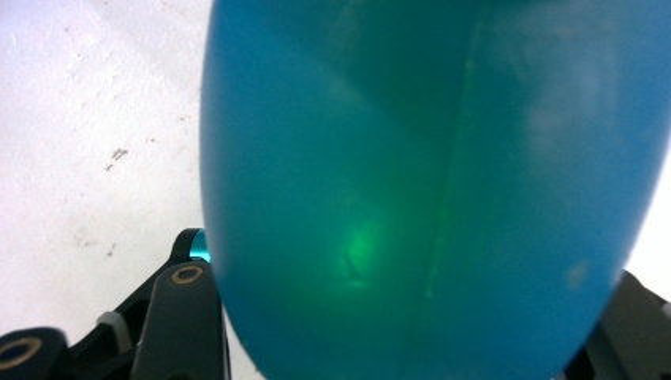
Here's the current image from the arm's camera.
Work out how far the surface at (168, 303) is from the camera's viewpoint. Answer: approximately 6.8 centimetres
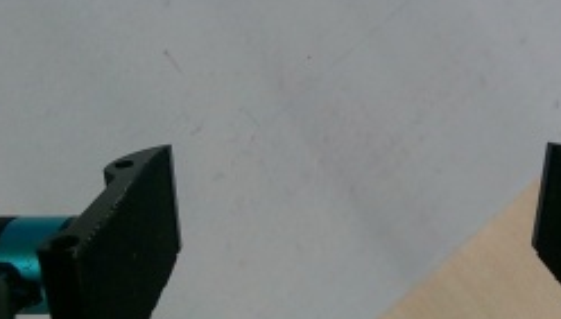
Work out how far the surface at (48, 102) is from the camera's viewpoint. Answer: approximately 26.8 centimetres
